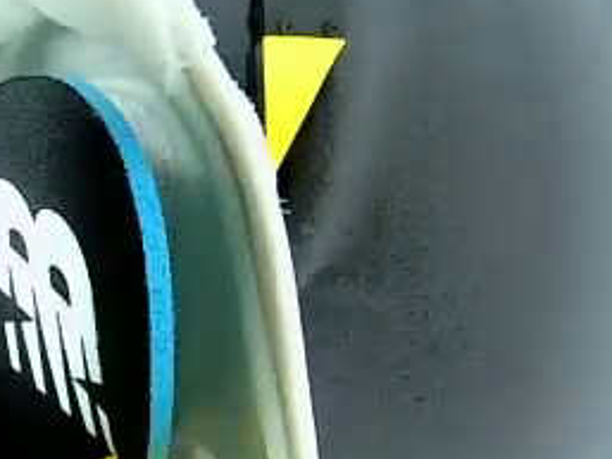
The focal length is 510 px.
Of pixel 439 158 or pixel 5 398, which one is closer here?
pixel 5 398

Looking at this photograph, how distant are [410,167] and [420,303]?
4.5 centimetres

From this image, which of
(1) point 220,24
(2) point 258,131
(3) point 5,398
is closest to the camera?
(2) point 258,131

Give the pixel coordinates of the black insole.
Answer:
(36, 300)

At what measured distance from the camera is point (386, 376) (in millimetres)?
165

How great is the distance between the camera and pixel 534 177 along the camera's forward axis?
0.180 meters

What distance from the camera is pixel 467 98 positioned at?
0.176 metres

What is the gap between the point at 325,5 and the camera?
4.57 inches

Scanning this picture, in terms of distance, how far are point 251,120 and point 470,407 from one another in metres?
0.141

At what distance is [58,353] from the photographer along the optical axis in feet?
0.321

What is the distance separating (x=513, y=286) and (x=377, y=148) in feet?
0.233

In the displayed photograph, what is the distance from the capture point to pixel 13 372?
10.0 centimetres

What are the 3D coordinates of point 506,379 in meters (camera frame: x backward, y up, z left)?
(-0.174, -0.052, -0.079)

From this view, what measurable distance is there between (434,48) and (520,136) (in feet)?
0.148

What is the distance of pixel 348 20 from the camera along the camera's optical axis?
16.9cm

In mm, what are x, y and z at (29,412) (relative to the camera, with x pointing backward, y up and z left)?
(-100, -44, 63)

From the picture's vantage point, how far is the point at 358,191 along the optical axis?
0.166 meters

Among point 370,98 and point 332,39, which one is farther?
point 370,98
